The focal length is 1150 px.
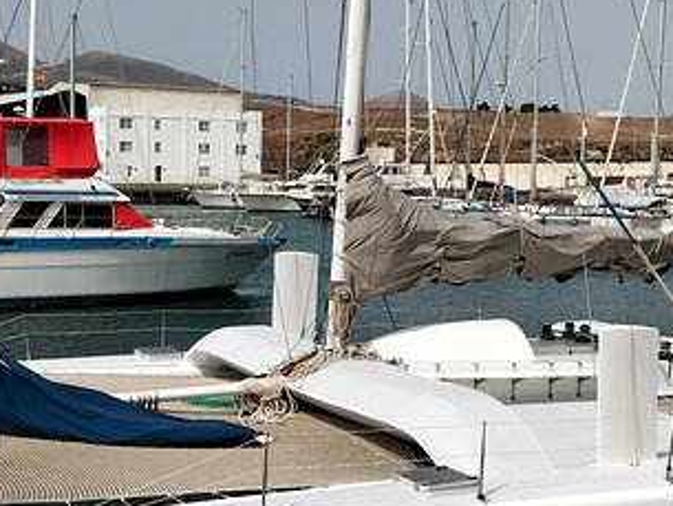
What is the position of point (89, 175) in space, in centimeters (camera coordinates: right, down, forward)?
(-705, -220, 3307)

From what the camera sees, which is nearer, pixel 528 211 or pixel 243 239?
pixel 243 239

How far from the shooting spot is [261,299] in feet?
116

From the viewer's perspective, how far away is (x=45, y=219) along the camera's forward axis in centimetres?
3171

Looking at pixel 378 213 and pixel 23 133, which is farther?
pixel 23 133

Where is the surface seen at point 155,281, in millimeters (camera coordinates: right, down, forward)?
(-5185, 827, 33140)

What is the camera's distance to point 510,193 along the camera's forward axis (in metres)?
62.6

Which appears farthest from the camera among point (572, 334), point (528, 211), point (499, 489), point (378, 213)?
point (528, 211)

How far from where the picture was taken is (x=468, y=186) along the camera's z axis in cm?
5793

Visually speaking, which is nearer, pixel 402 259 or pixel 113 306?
pixel 402 259

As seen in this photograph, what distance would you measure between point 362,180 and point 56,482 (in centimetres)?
531

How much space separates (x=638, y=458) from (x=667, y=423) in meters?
2.68

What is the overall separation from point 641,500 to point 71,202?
2474cm

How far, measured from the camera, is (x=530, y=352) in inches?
546

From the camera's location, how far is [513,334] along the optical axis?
13991 mm

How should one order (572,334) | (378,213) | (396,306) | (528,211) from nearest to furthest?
1. (378,213)
2. (572,334)
3. (396,306)
4. (528,211)

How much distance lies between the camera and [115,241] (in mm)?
31831

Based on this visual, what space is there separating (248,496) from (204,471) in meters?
0.45

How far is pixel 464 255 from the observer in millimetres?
13355

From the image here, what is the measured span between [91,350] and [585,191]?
42.6 meters

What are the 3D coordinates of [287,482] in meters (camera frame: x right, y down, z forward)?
(-0.40, 1.89, 9.48)

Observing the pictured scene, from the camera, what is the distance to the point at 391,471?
10.1m

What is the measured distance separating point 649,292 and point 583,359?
1052 inches
